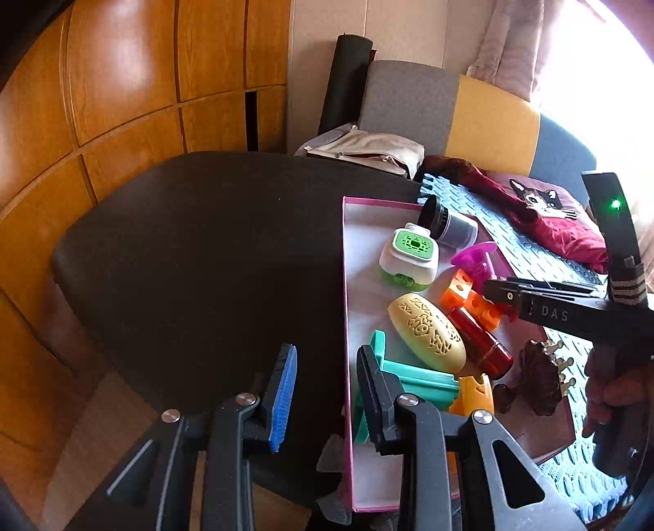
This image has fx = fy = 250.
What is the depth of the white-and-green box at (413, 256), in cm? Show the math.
Real size ~ 5.0 cm
Edges: (383, 245), (438, 266)
Apparent size = sqrt((438 - 383)**2 + (266 - 245)**2) = 59 px
Depth = focal length * real size / apparent size = 250 * 5.0 / 59 = 21.2 cm
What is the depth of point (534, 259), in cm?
29.6
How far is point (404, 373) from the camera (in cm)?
13.8
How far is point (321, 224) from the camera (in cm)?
32.4
